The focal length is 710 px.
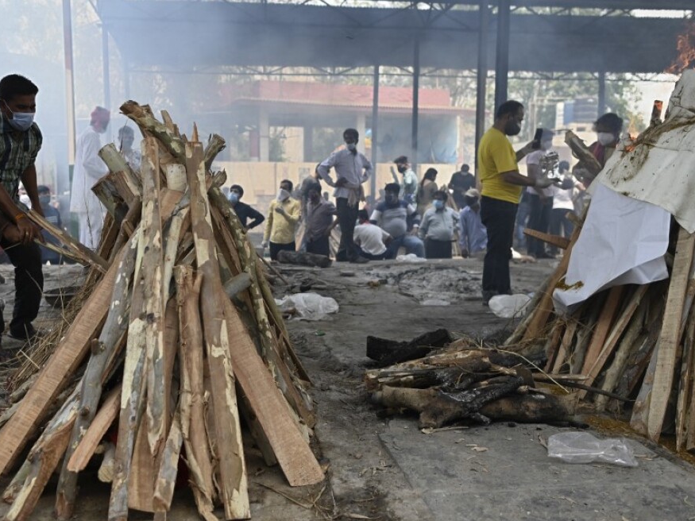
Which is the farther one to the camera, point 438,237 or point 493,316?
point 438,237

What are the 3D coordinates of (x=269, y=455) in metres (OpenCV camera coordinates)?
(-0.36, 0.91, 3.31)

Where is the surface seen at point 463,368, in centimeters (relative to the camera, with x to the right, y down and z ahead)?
(69, 65, 427)

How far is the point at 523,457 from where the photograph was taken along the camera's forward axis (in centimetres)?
355

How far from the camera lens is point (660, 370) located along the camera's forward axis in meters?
3.98

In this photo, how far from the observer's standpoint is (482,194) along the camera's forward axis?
7514 mm

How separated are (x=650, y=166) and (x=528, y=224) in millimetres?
8119

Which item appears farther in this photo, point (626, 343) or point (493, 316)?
point (493, 316)

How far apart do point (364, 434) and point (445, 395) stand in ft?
1.69

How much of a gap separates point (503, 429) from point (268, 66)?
19.8 m

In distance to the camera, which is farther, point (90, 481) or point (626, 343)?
point (626, 343)

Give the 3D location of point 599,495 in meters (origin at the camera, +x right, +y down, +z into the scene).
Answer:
(1.09, 1.02, 3.10)

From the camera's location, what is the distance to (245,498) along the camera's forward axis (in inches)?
112

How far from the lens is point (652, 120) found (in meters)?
4.88

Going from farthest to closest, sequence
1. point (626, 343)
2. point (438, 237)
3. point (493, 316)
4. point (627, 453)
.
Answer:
point (438, 237) > point (493, 316) > point (626, 343) > point (627, 453)

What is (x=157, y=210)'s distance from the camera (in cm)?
355

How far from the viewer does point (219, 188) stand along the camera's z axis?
421 cm

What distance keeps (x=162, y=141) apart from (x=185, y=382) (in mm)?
1430

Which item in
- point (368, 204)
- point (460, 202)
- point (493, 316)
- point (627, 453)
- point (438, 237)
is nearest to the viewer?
point (627, 453)

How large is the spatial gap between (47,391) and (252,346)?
944 mm

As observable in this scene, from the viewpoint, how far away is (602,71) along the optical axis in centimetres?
2347

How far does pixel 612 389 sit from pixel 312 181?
369 inches

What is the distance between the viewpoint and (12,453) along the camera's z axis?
300 centimetres
